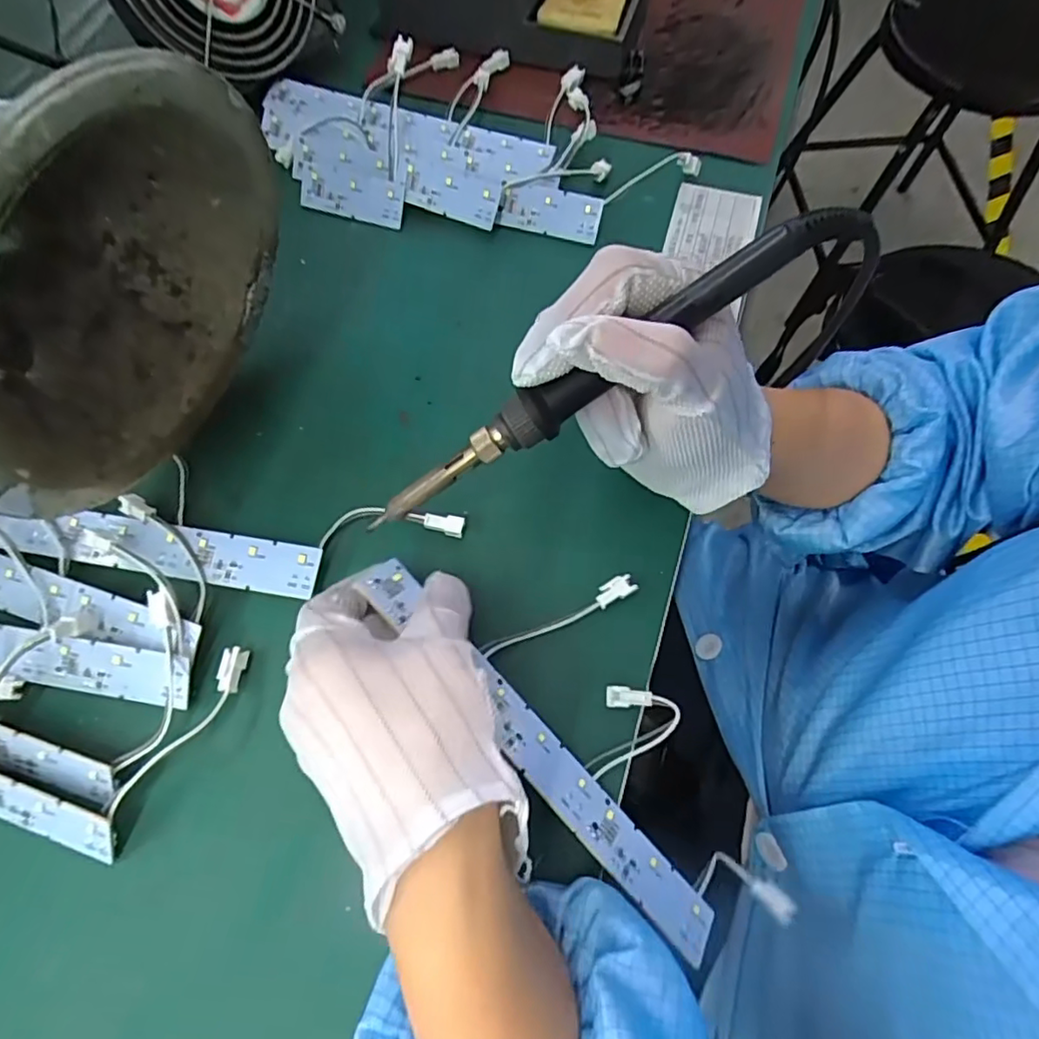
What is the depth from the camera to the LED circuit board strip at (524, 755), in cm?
24.6
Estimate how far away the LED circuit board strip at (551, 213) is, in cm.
35.5
